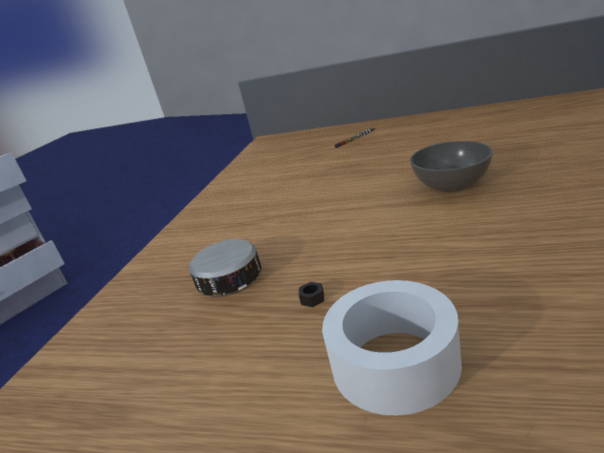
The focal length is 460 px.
distance from camera to the nut near (311,294) (cm) = 49.2
depth to the bowl near (451,159) (cm) = 71.2
real distance the can near (225,268) to the bowl near (451,159) (cm) = 39.5
farther target (the spot at (484,436), the can near (225,268)) = can near (225,268)
the spot at (451,149) depth (from camera) (cm) = 71.1
deeper of the spot at (462,202) and the spot at (317,410) = spot at (462,202)
the spot at (184,261) distance from viewpoint (cm) = 65.2
measured distance the spot at (451,149) to the nut near (311,294) (cm) = 36.5
